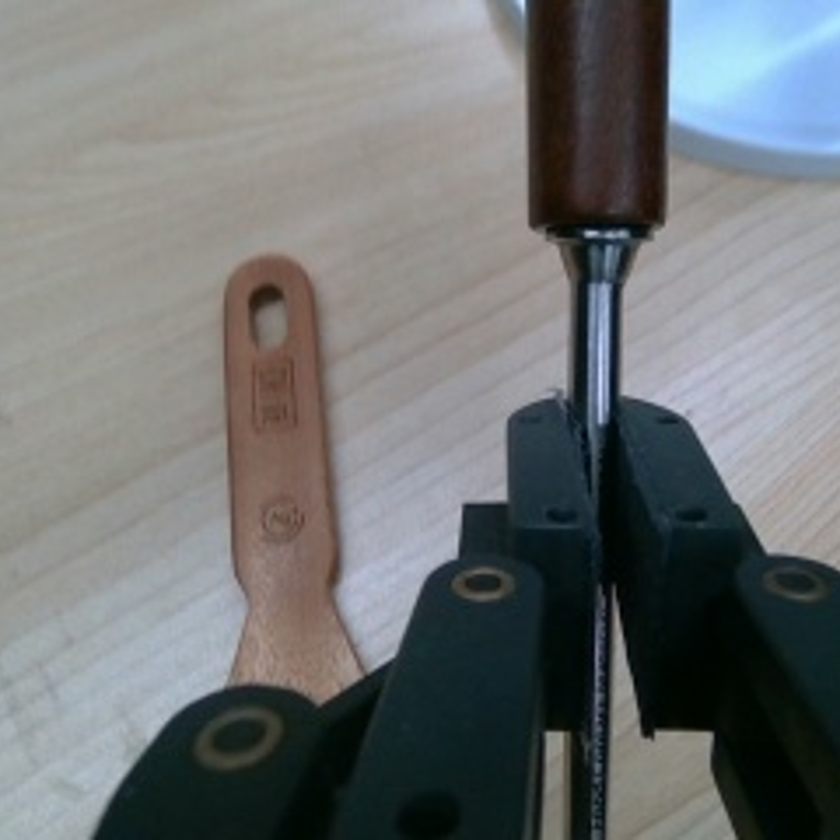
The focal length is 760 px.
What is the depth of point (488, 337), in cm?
21.9
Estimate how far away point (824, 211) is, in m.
0.241
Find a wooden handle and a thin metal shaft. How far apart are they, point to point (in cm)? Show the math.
Wooden handle: at (596, 40), depth ≈ 8.9 cm
Thin metal shaft: at (596, 250), depth ≈ 9.5 cm
Gap in the image plane ≈ 2.3 cm
Depth gap = 9.5 - 8.9 = 0.6 cm
Straight-line distance = √(gap in the image plane² + depth gap²) = √(2.3² + 0.6²) = 2.4 cm
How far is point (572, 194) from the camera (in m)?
0.092
